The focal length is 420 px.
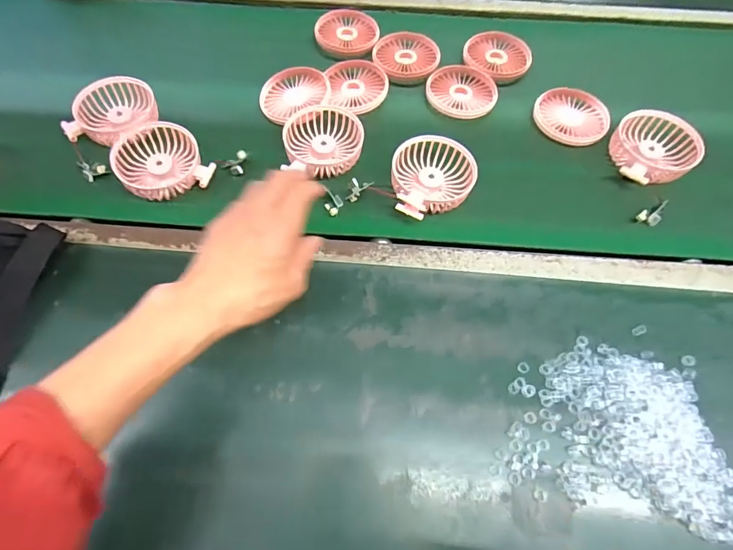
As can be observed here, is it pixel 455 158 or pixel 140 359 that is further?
pixel 455 158

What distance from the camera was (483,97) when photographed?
1.782 ft

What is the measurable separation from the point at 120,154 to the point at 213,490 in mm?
350

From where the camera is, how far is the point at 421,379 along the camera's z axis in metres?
0.377

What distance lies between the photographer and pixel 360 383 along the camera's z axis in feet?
1.220

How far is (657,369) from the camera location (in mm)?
392

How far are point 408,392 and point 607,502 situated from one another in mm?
173

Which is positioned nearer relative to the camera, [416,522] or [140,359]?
[140,359]

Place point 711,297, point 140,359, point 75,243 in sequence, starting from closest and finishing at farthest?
point 140,359
point 75,243
point 711,297

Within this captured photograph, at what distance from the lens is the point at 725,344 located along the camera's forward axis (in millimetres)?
420

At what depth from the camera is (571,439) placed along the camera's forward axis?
0.366 m

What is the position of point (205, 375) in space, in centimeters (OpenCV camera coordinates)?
(-14.1, 8.7, 36.0)

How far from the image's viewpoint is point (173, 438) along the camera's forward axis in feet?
1.135

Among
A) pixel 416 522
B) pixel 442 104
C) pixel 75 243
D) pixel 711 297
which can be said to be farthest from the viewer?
pixel 442 104

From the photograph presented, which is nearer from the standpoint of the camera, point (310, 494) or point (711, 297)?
point (310, 494)

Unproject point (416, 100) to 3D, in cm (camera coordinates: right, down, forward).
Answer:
(6.1, -22.2, 54.6)

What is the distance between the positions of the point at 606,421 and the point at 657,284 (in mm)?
158

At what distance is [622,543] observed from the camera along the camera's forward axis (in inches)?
13.58

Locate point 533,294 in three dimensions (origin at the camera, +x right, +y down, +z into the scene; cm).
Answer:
(15.9, 1.8, 42.4)

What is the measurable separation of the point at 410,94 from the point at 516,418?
39.6 centimetres

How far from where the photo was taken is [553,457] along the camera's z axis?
14.12 inches

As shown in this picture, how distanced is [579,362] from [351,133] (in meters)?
0.334

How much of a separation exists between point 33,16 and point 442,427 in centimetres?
91.3
